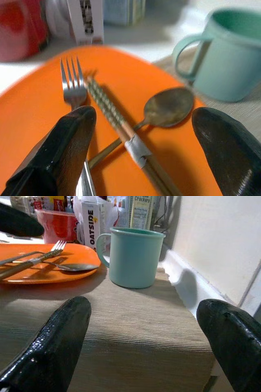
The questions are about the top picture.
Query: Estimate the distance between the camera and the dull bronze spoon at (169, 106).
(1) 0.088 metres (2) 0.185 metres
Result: (2) 0.185 metres
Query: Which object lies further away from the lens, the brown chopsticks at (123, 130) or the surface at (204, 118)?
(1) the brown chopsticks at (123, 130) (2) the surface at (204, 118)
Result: (1) the brown chopsticks at (123, 130)
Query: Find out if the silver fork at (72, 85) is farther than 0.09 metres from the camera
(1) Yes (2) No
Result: (1) Yes
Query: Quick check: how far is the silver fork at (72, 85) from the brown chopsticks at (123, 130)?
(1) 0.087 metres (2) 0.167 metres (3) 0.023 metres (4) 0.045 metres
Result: (1) 0.087 metres
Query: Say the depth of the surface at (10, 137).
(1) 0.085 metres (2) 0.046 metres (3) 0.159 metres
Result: (3) 0.159 metres
